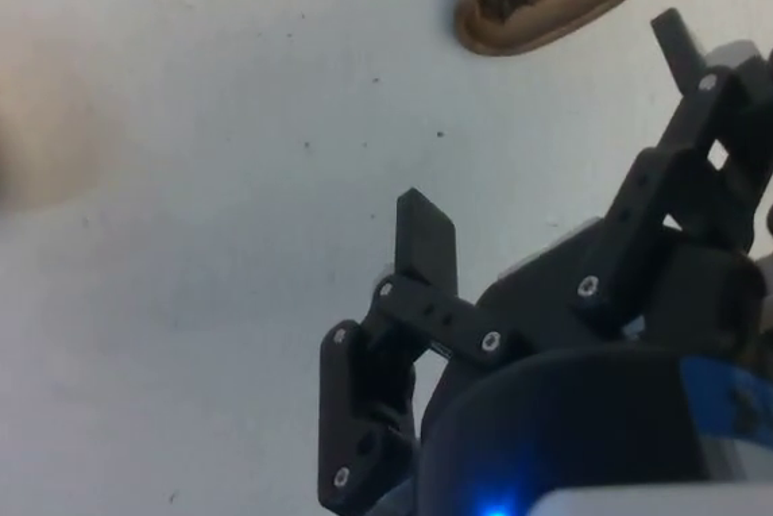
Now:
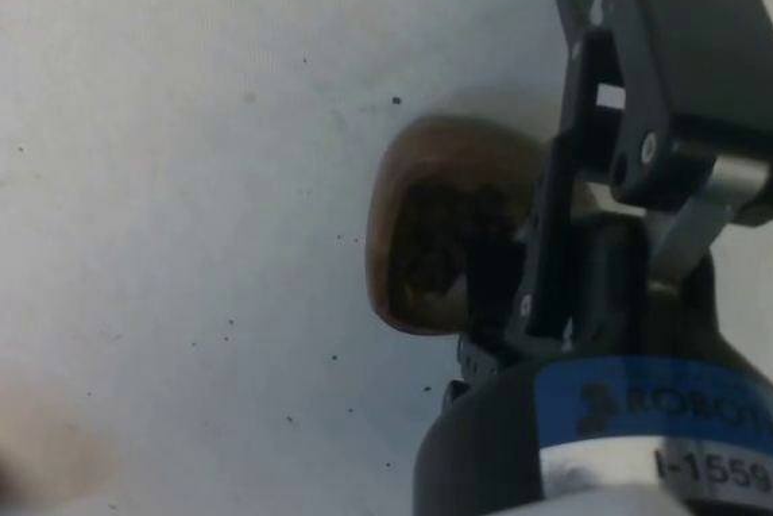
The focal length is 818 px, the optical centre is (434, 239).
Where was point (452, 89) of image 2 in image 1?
out of view
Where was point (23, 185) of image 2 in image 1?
out of view
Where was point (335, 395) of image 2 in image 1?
[359, 124]
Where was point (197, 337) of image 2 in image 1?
[266, 27]
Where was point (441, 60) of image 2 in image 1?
out of view
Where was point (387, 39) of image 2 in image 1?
out of view
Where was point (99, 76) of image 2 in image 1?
out of view
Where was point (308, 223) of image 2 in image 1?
out of view
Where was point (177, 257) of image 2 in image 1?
out of view
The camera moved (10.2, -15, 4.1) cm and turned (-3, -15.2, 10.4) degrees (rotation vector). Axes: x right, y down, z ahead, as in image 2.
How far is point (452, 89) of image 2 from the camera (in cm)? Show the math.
Match in image 1: out of view, so can't triangulate
Depth by eye ~ 25.7 cm
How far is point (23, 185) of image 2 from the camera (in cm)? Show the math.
Match in image 1: out of view, so can't triangulate
Depth by eye ~ 28.6 cm
